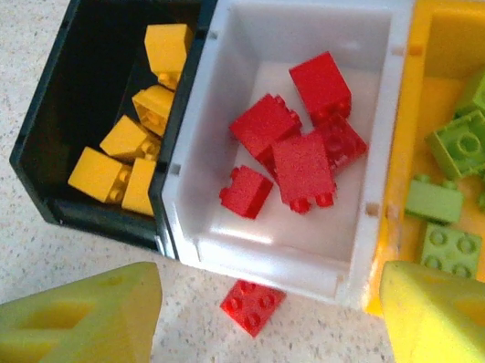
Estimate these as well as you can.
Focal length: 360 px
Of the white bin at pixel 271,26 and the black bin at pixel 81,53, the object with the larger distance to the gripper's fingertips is the black bin.
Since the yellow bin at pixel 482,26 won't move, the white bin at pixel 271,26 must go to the right in the image to meet it.
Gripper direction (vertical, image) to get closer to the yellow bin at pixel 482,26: up.
